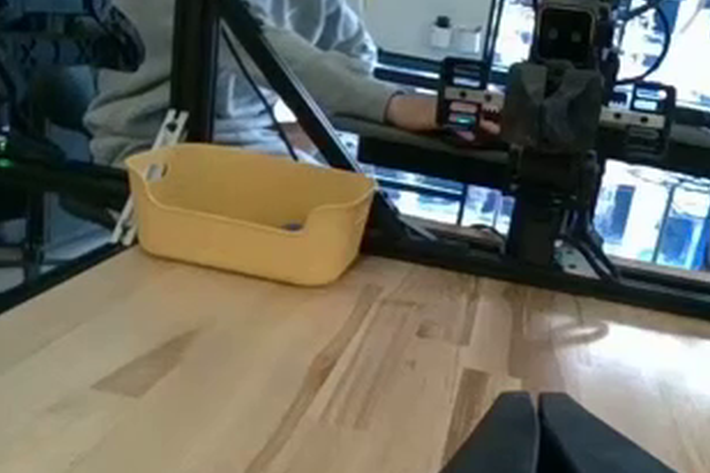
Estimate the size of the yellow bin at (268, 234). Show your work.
Physical span ≈ 19.5 cm
Edge pixels: (131, 189), (361, 236)
Span in pixels = √((361 − 131)² + (236 − 189)²) = 235 px
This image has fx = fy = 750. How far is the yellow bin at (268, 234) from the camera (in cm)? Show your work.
Depth = focal length × physical span / span in pixels = 750 × 19.5 / 235 = 62.2 cm
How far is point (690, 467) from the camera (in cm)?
47.9
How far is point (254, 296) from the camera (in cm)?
61.5
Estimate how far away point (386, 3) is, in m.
3.178
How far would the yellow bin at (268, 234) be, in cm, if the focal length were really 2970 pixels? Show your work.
Depth = focal length × physical span / span in pixels = 2970 × 19.5 / 235 = 246.4 cm
